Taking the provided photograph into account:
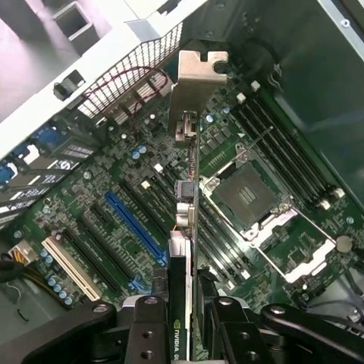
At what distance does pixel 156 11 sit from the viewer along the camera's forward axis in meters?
0.191

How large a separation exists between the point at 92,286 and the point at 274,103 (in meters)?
0.282

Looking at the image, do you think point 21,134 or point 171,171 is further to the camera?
point 171,171

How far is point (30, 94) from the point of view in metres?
0.331

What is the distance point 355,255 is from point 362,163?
0.403ft

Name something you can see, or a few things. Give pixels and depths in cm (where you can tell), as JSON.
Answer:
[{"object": "green motherboard", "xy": [126, 221], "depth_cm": 31.6}, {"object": "thin flat gpu", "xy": [184, 198]}]

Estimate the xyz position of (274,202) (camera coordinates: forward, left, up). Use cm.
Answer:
(33.5, -10.3, -2.3)

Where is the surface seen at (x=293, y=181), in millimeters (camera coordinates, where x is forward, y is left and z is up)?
(335, -123, 0)

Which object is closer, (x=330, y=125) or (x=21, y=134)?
(x=21, y=134)

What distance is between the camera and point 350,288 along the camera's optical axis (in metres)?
0.363

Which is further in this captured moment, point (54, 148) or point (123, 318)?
point (54, 148)

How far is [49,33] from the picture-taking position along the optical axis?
33.2cm

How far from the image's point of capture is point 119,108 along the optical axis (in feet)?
1.005

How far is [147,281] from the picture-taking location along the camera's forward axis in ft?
1.076

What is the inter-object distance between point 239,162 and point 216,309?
245 mm

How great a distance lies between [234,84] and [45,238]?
0.877ft

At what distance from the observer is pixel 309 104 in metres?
0.289

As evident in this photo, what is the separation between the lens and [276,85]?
31.5 cm
